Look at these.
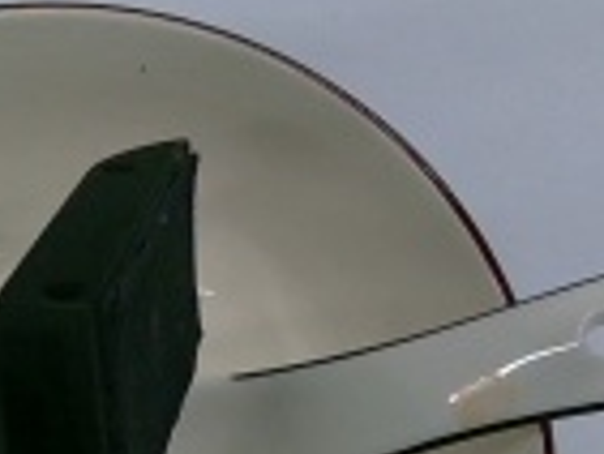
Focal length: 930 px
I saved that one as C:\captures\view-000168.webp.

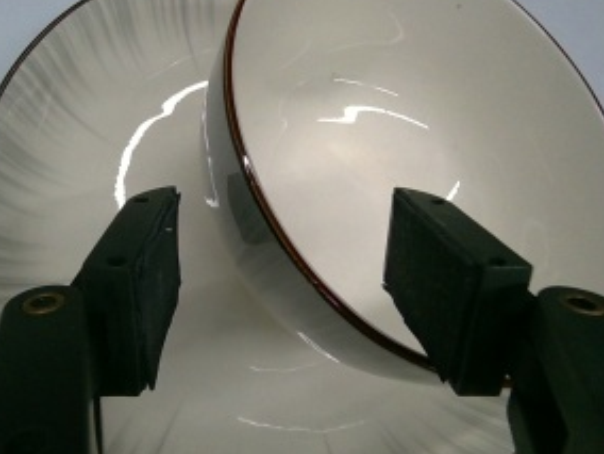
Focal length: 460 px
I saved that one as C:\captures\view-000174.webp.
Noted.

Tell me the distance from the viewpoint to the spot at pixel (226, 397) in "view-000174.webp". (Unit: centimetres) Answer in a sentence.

It's 13.3cm away.

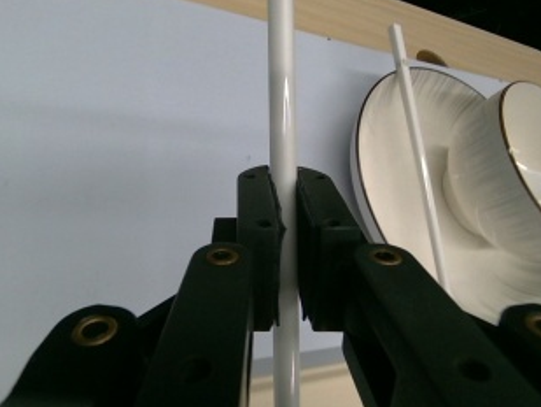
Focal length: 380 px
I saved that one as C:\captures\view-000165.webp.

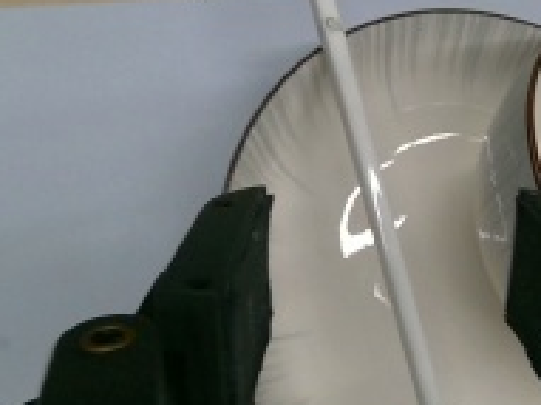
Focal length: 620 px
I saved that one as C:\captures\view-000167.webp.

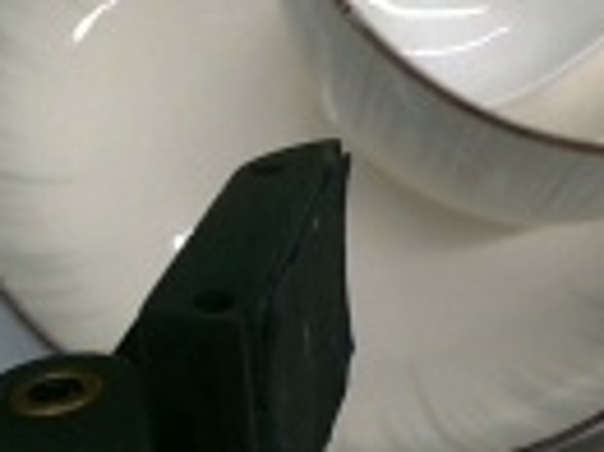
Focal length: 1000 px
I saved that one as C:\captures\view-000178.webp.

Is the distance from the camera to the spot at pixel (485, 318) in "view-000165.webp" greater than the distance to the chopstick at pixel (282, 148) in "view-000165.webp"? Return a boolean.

true

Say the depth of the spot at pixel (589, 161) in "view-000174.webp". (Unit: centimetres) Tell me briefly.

14.5cm from the camera.

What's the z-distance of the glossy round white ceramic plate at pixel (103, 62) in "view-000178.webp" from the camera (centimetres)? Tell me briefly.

Around 24.2cm.

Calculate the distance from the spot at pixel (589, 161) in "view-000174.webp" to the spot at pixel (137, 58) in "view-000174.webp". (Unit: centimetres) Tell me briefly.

roughly 14.3cm

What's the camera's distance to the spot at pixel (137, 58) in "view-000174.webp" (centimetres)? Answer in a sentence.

That's 14.6cm.

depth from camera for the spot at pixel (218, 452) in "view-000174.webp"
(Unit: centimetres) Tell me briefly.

Close to 12.3cm.

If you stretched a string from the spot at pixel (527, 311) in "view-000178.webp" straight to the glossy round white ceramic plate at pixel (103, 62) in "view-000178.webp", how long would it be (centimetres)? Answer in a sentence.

I get 11.2cm.

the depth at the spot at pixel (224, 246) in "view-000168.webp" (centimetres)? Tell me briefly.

14.6cm.

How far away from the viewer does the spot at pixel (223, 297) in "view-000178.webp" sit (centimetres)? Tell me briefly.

About 8.0cm from the camera.

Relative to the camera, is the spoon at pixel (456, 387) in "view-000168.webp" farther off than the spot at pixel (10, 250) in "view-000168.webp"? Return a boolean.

false

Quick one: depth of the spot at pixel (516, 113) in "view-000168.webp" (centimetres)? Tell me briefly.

Approximately 22.5cm.

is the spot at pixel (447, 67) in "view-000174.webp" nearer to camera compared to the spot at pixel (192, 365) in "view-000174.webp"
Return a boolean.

false

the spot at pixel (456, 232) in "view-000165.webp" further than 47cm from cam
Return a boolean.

false

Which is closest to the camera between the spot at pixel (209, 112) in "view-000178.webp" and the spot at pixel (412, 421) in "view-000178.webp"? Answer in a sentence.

The spot at pixel (412, 421) in "view-000178.webp" is closest.

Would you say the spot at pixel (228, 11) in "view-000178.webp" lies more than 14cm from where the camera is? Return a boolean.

true

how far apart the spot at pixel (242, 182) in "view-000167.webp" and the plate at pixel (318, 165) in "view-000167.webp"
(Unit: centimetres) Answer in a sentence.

I'd say 3.4cm.

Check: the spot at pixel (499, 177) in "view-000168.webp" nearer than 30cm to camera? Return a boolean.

true

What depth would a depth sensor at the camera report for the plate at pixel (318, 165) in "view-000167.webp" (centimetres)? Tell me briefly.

Maybe 19.4cm.

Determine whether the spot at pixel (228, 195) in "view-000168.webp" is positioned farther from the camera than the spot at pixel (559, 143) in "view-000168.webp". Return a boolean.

false

